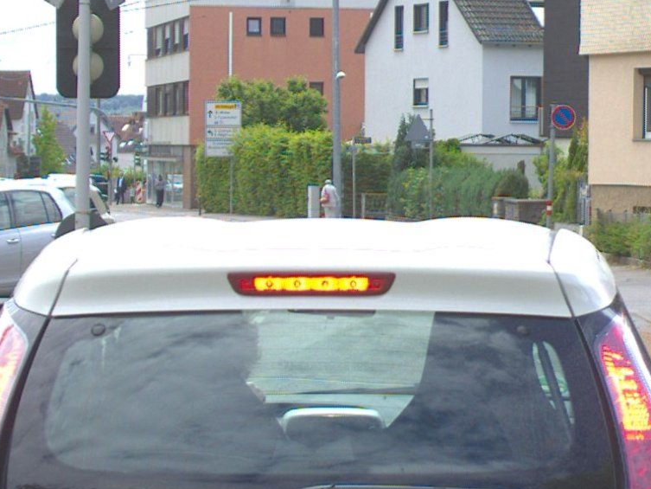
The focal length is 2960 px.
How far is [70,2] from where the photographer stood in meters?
29.9

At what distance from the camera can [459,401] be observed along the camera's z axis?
5148 millimetres

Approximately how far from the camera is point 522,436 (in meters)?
5.13

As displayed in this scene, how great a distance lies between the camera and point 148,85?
30.2 metres

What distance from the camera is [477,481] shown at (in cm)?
524

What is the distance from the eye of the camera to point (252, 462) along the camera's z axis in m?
5.05

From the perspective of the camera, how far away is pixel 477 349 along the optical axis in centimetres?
520

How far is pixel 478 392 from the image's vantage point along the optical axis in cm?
513
